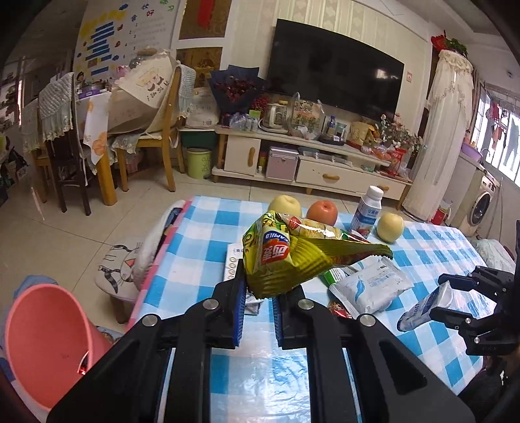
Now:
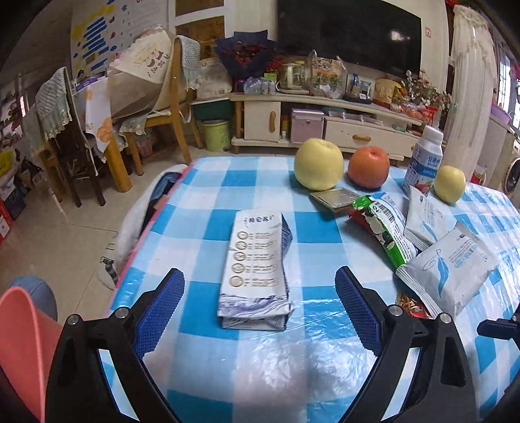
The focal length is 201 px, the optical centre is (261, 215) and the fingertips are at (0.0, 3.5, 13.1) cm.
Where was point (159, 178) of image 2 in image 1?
[170, 212]
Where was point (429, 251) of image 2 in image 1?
[354, 275]
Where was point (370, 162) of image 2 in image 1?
[321, 213]
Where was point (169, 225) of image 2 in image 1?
[180, 248]
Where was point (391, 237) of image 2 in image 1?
[327, 265]
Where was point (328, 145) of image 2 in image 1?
[291, 201]
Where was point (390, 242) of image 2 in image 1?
[326, 269]
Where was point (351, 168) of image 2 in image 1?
[308, 216]
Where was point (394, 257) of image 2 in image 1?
[328, 278]
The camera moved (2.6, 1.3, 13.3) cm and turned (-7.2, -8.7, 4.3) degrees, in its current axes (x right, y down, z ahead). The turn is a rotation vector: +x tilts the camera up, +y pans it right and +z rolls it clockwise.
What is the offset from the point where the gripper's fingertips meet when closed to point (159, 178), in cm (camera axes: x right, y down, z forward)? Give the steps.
Same point in image 1: (170, 212)
Lens distortion: large, but it mostly cancels out here
Without the rotation = (170, 212) rotated by (7.2, 8.7, -4.3) degrees = (203, 193)
Shift in x = 203 - 159 = 44 px
Pixels from centre = 203 - 261 = -58 px
Depth = (focal length * move right - pixels from centre * move ahead) / shift = (201 * 2.6 - (-58) * 13.3) / 44 = (522.6 - (-771.4)) / 44 = 1294 / 44 = 29.4 cm
Right of the camera ≈ -16.7 cm
Down from the camera ≈ -6.0 cm
From the fingertips = (right, down, depth) - fingertips = (-16.7, -6.0, 29.4) - (0.0, 3.5, 13.1) = (-16.7, -9.5, 16.3) cm
Would closing now pinch that exact spot? no
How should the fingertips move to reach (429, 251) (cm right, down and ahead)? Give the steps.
Same point in image 1: (354, 275)
Lens distortion: too large to triangulate
Estimated depth ≈ 16.2 cm
Right of the camera ≈ 18.8 cm
Down from the camera ≈ 4.0 cm
From the fingertips = (right, down, depth) - fingertips = (18.8, 4.0, 16.2) - (0.0, 3.5, 13.1) = (18.8, 0.5, 3.1) cm
Would closing now pinch that exact spot? no
